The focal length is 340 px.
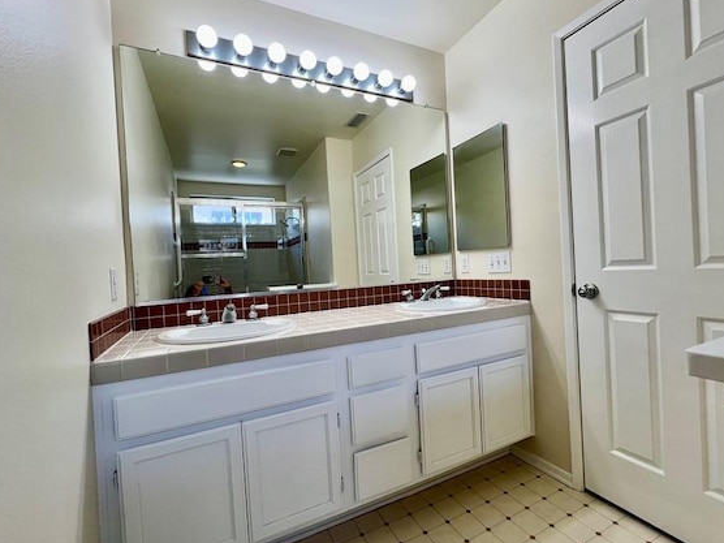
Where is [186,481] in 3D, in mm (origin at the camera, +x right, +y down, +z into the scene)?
(-547, 657, 1080)

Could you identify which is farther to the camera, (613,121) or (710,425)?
(613,121)

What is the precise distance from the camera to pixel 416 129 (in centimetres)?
223

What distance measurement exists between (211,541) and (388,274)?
1479 mm

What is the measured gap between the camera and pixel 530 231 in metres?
1.77

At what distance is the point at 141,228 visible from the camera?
1536 millimetres

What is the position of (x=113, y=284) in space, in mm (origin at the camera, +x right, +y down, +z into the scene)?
(-927, 49, 1305)

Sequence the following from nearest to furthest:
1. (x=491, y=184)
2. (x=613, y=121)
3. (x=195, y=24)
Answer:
(x=613, y=121) < (x=195, y=24) < (x=491, y=184)

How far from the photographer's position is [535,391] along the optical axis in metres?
1.79

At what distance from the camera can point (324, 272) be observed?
1925 mm

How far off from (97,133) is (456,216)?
6.15 feet

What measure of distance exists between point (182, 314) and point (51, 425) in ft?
3.05

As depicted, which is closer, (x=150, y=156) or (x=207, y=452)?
(x=207, y=452)

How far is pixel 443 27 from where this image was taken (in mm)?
2046

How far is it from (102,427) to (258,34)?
1.85m

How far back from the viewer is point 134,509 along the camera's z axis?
1022 millimetres

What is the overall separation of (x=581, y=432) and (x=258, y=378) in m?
1.48

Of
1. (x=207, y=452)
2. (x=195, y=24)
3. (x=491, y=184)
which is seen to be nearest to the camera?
(x=207, y=452)

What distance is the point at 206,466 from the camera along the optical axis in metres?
1.10

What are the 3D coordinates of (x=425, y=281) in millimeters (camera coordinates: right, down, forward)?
(414, 69, 2228)

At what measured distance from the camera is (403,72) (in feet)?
7.16

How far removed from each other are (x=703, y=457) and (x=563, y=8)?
1.90 m

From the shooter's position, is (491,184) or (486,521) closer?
(486,521)
